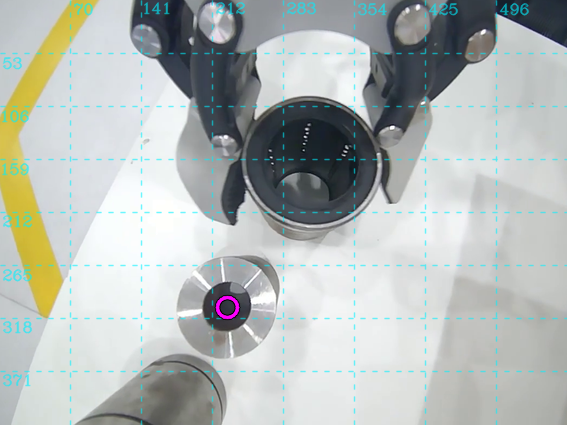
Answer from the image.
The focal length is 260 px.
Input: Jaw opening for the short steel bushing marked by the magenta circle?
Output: 3.8 cm.
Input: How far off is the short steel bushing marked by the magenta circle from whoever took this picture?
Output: 10.2 cm.
